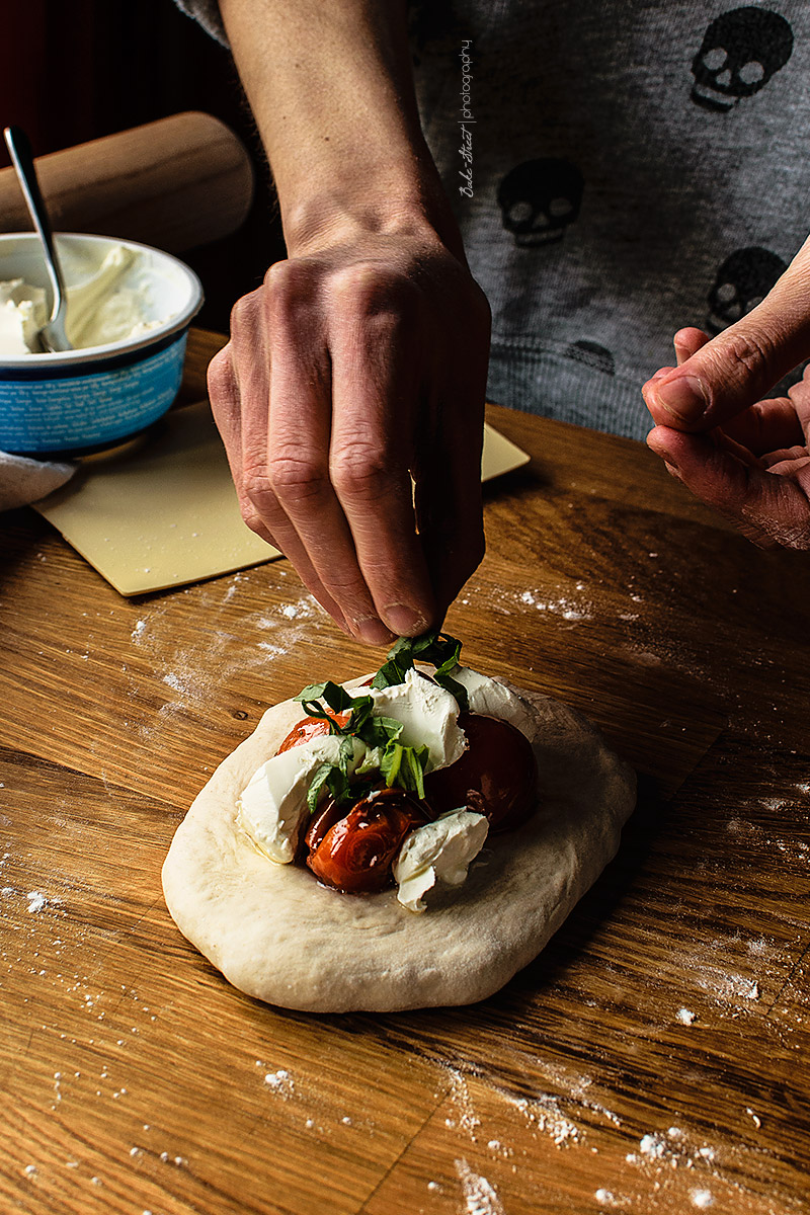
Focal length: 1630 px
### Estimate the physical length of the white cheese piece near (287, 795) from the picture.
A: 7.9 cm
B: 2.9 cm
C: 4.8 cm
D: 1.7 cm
C

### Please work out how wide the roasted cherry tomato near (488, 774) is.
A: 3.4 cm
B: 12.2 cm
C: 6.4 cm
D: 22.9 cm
A

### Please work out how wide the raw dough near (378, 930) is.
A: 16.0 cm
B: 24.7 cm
A

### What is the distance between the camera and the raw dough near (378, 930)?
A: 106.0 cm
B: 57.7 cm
B

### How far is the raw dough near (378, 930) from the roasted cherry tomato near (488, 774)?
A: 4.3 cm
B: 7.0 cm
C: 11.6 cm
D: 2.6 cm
B

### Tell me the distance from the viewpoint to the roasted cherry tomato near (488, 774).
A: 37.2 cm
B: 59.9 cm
B

